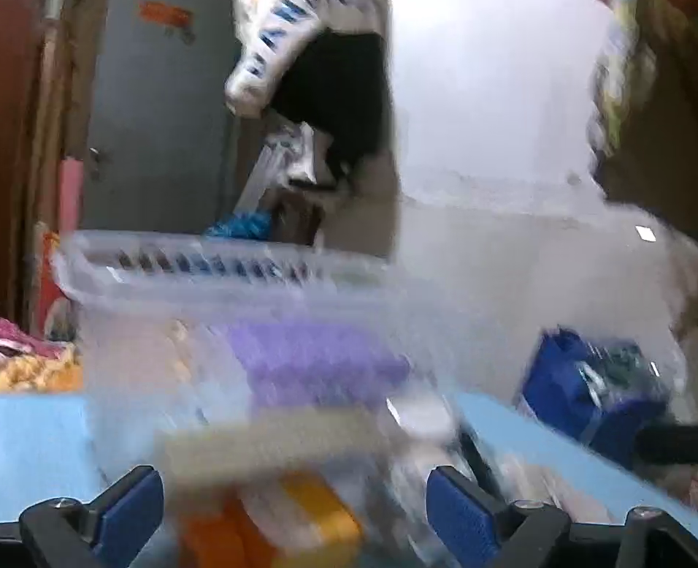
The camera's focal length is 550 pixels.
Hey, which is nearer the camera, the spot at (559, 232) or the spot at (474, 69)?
the spot at (559, 232)
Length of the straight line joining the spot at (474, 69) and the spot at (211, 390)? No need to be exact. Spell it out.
one hundred twenty centimetres
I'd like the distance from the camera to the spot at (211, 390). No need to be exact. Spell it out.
twenty-eight centimetres
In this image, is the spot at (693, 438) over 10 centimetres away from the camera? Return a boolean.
true
